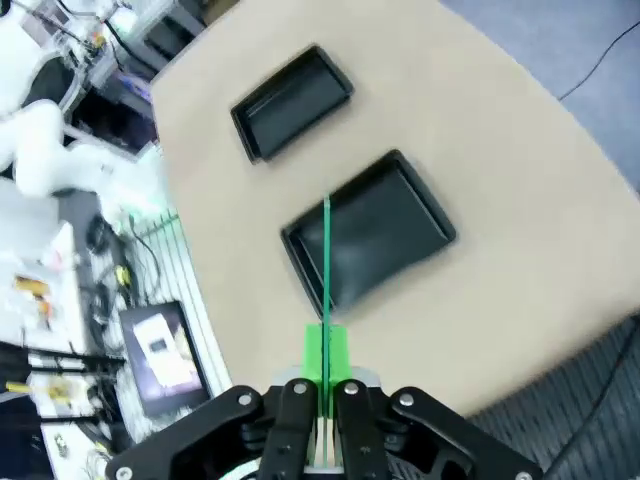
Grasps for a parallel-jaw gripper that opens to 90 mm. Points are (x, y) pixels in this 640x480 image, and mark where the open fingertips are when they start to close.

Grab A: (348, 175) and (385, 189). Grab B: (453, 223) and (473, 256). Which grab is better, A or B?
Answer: A

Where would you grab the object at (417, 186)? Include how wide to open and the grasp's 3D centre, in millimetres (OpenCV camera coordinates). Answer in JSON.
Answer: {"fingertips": [[415, 205], [438, 190]], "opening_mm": 34, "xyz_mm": [130, -64, 417]}

